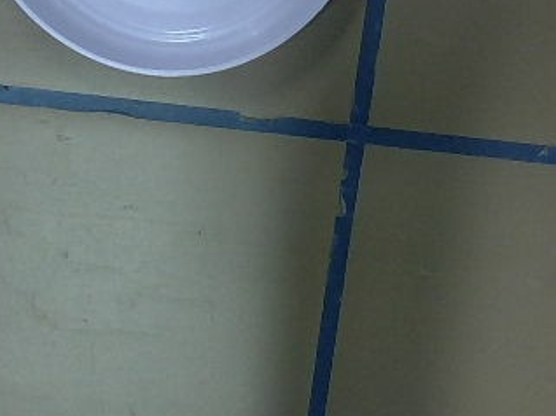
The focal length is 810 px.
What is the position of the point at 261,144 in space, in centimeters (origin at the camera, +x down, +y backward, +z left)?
(-3.5, -44.4, 0.9)

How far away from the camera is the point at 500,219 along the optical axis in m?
0.46

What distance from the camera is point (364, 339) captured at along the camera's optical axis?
1.545 feet

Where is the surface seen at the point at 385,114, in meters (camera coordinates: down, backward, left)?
(-0.051, -0.443, -0.058)

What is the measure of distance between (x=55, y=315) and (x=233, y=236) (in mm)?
112

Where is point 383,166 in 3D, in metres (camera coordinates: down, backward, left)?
(-0.023, -0.449, -0.058)

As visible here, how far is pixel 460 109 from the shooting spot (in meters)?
0.44

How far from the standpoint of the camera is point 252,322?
1.528 feet

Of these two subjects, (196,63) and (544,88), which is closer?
(196,63)

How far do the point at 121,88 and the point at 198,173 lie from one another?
2.46 inches

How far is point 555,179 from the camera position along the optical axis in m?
0.46

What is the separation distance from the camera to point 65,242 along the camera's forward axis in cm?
45.1

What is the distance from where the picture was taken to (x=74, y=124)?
1.434 feet

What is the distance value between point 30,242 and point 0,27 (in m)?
0.12

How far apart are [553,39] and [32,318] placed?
326 mm

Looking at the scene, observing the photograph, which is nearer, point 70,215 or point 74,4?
point 74,4

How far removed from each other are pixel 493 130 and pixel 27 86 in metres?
0.26

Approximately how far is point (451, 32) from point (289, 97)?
9.3 centimetres

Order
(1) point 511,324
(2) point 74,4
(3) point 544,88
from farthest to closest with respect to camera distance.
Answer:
(1) point 511,324, (3) point 544,88, (2) point 74,4

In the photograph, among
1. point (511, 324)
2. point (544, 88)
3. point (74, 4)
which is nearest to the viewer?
point (74, 4)

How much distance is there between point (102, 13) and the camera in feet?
1.36

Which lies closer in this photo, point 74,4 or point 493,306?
point 74,4

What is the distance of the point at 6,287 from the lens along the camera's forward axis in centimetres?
45.5
